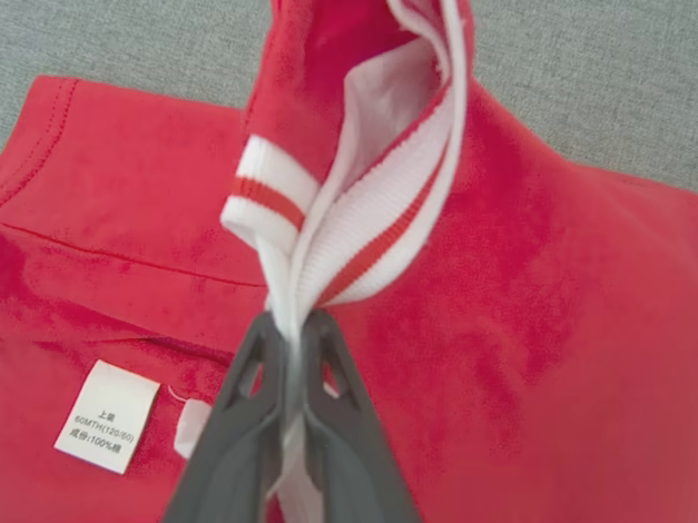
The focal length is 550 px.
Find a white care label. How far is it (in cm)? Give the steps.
Location: (106, 417)
Endpoints: (89, 462), (126, 370)
Apparent size = √((126 − 89)² + (462 − 370)²) = 99 px
True size ≈ 3.2 cm
Depth = focal length × true size ÷ apparent size = 550 × 3.2 ÷ 99 = 17.8 cm
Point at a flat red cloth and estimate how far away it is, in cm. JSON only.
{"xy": [578, 338], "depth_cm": 16.3}
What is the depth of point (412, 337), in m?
0.17
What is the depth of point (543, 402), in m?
0.17
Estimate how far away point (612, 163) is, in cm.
17.5
